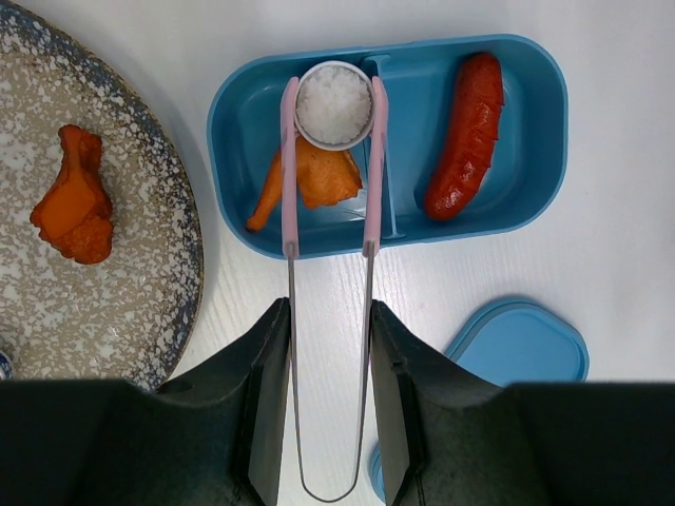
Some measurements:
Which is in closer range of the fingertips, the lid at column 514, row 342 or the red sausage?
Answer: The red sausage.
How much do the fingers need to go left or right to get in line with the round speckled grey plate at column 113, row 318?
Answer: Left 13.9 centimeters.
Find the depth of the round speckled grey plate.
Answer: 25.4 centimeters.
